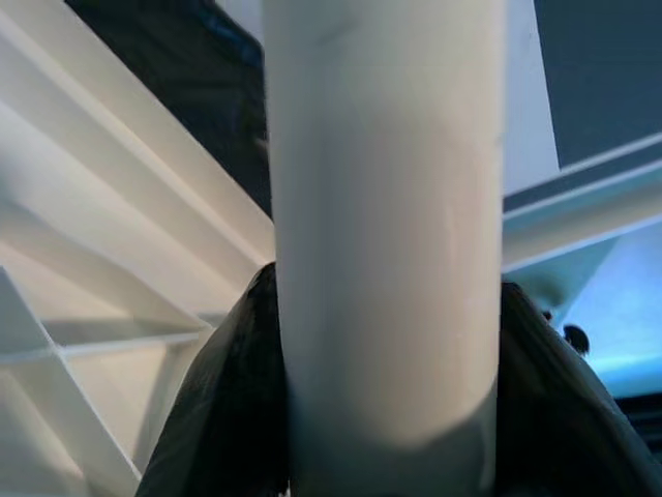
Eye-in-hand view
Prompt: Give me the depth of the leg seen at (382, 228). Report lengths in mm.
Response: 55 mm

Prompt: Work out how far the spot at pixel (124, 200) is from the camera's viewpoint. Report lengths in mm.
Response: 227 mm

Prompt: Give me the range from the camera to the spot at pixel (293, 326). Report lengths in mm.
Response: 61 mm

Prompt: I want to know how far the spot at pixel (27, 246) is from the camera. Report lengths in mm.
Response: 175 mm

Prompt: distance from camera to the spot at pixel (170, 136) (mm)?
Response: 263 mm

